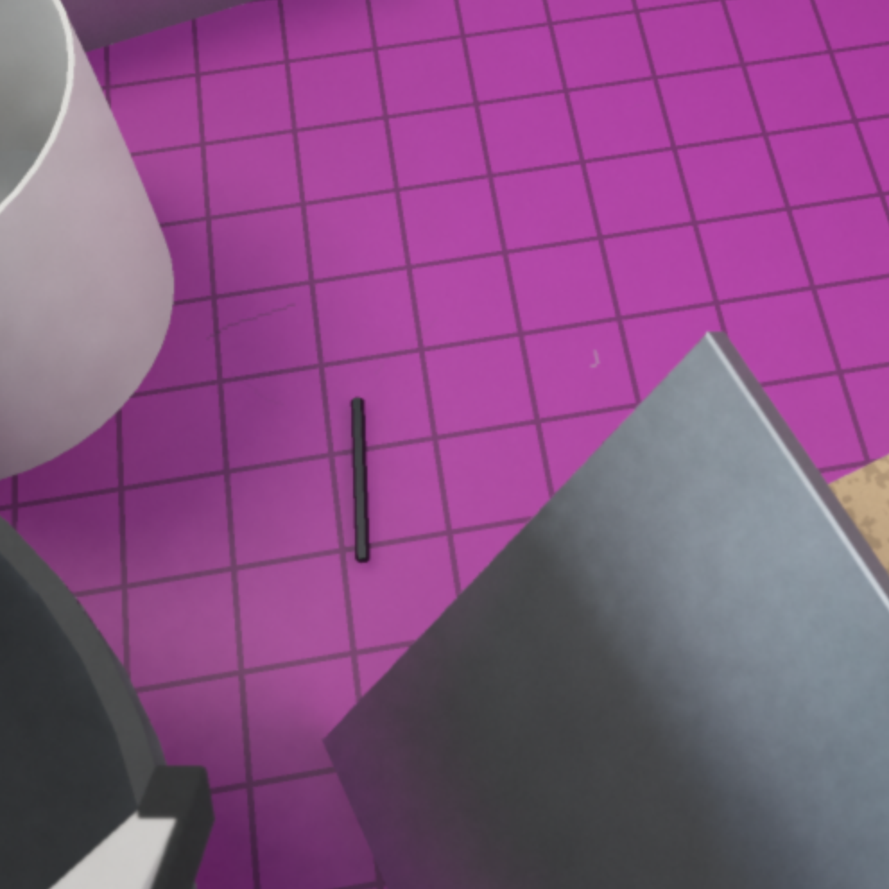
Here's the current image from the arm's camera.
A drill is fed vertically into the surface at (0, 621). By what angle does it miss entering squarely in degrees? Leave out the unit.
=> 60
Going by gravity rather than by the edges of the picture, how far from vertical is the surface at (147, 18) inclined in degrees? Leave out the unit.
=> 0
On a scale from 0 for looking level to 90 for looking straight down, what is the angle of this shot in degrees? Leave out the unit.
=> 63
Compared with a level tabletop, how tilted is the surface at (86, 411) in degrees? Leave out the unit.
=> 87
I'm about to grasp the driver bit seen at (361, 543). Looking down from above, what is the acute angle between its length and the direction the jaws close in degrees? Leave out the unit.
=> 85
